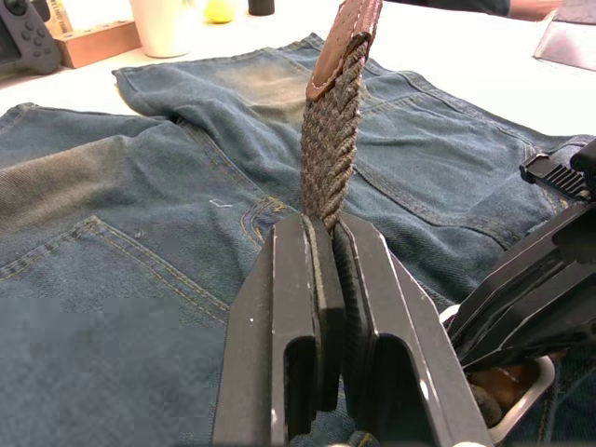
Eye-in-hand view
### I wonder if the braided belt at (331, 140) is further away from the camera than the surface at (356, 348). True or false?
True

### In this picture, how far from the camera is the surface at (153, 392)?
6.2in

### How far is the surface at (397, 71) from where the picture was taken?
17.3in

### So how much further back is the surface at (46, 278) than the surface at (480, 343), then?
2.9in

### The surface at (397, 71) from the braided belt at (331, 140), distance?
15.7in

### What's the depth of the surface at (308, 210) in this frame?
3.8in

